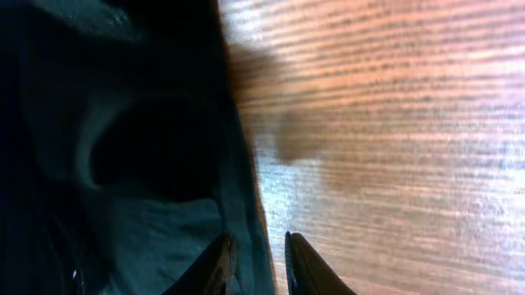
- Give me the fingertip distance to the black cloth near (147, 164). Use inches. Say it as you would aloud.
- Three inches.
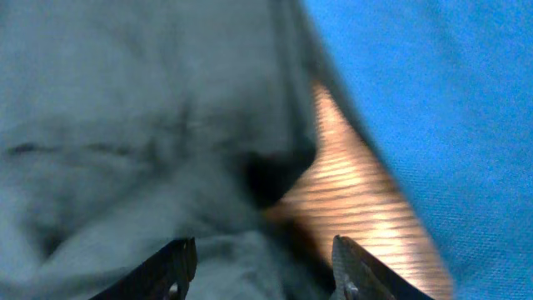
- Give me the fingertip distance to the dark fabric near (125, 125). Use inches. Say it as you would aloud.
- Five inches.
